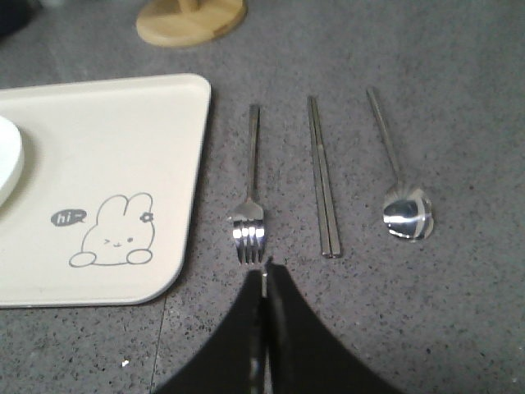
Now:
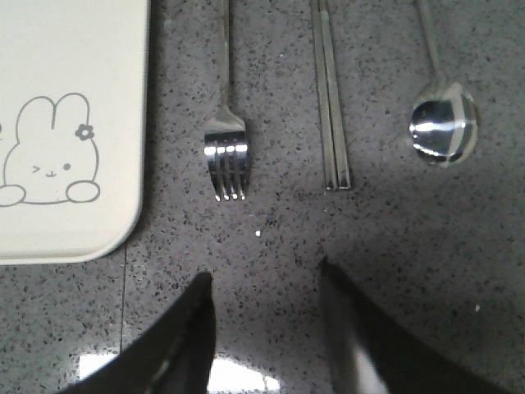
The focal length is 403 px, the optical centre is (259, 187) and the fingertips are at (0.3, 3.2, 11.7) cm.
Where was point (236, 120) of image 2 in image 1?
[257, 208]
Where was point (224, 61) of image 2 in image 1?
[250, 174]
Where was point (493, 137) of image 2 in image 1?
[446, 222]
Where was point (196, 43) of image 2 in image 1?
[232, 163]
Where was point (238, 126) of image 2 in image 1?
[258, 213]
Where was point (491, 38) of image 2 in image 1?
[439, 161]
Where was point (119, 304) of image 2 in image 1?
[155, 341]
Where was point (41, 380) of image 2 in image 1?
out of view
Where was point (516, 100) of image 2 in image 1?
[460, 199]
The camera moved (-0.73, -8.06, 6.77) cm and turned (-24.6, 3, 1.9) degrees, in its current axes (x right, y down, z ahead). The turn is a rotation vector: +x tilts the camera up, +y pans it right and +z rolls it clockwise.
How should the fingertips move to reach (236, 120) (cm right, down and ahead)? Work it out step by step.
Same point in image 1: (257, 208)
Lens distortion: small
Without the rotation = (257, 208) rotated by (24.6, -3, -1.9) degrees = (232, 28)
Parallax in y = 28 - 120 = -92 px
Pixels from centre = 28 - 187 = -159 px
Depth = (focal length * move down - pixels from centre * move ahead) / parallax = (403 * (-8.06) - (-159) * 6.77) / (-92) = (-3248.18 - (-1076.43)) / (-92) = -2171.75 / (-92) = 23.6 cm
Right of the camera = (x - centre x) * depth / focal length = (236 - 259) * 23.6 / 403 = -1.3 cm
Down from the camera = (y - centre y) * depth / focal length = (120 - 187) * 23.6 / 403 = -3.9 cm
Offset = (right, down, depth) - fingertips = (-1.3, -3.9, 23.6) - (0.3, 3.2, 11.7) = (-1.6, -7.1, 11.9) cm
Would closing now pinch that exact spot? no
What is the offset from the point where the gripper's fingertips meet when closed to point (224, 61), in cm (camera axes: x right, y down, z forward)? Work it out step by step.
Same point in image 1: (250, 174)
Lens distortion: small
Without the rotation = (250, 174) rotated by (24.6, -3, -1.9) degrees = (223, -13)
Parallax in y = -13 - 61 = -74 px
Pixels from centre = -13 - 187 = -200 px
Depth = (focal length * move down - pixels from centre * move ahead) / parallax = (403 * (-8.06) - (-200) * 6.77) / (-74) = (-3248.18 - (-1354)) / (-74) = -1894.18 / (-74) = 25.6 cm
Right of the camera = (x - centre x) * depth / focal length = (224 - 259) * 25.6 / 403 = -2.2 cm
Down from the camera = (y - centre y) * depth / focal length = (61 - 187) * 25.6 / 403 = -8.0 cm
Offset = (right, down, depth) - fingertips = (-2.2, -8.0, 25.6) - (0.3, 3.2, 11.7) = (-2.5, -11.2, 13.9) cm
Would closing now pinch that exact spot? no
